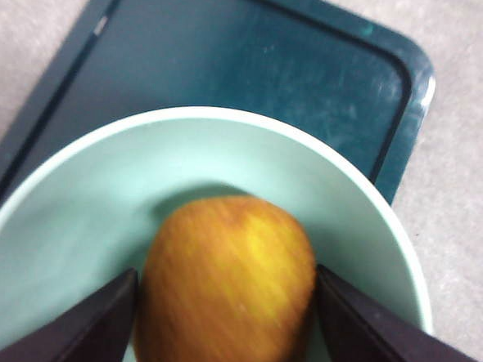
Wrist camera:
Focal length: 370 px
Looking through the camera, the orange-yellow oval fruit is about 0.10 m away.
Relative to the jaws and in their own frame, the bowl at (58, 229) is 0.06 m to the left, 0.02 m up and 0.01 m forward.
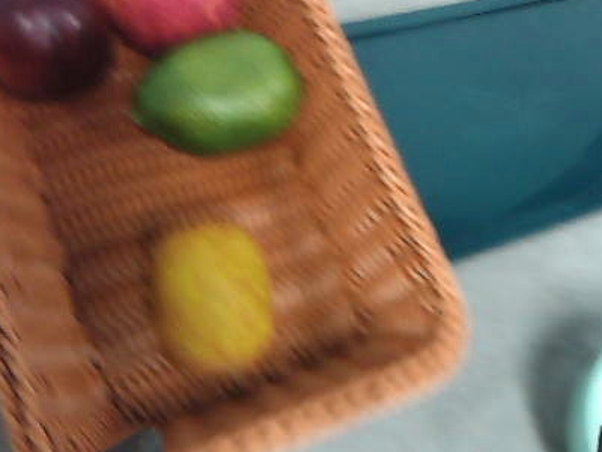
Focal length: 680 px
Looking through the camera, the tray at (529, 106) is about 0.45 m away.
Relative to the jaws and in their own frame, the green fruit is 0.08 m to the left, 0.04 m up and 0.23 m forward.
